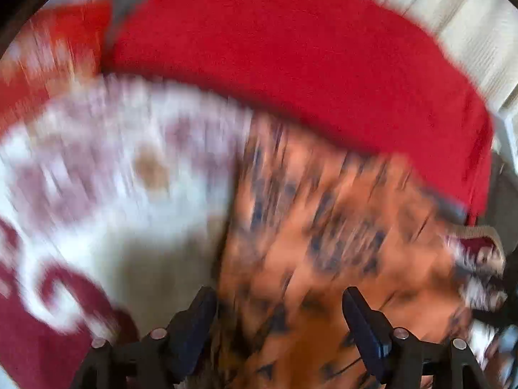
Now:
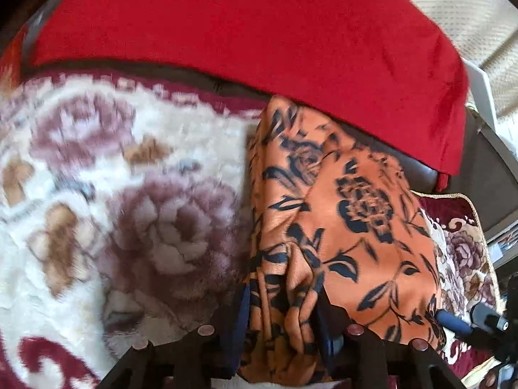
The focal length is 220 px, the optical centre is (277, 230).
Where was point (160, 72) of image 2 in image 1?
[258, 112]
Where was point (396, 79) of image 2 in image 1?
[438, 135]
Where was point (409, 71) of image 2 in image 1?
[448, 127]
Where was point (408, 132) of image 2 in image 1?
[446, 181]
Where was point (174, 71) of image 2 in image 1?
[270, 113]
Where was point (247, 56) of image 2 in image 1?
[331, 111]
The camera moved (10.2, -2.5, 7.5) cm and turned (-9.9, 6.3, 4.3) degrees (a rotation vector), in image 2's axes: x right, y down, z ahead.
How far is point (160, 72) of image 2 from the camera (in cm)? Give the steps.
Same point in image 1: (258, 112)
Lens distortion: too large to triangulate
Depth by eye ≈ 26.9 cm
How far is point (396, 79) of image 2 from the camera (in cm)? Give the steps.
Same point in image 1: (438, 135)
Lens distortion: too large to triangulate
Depth by eye ≈ 36.3 cm
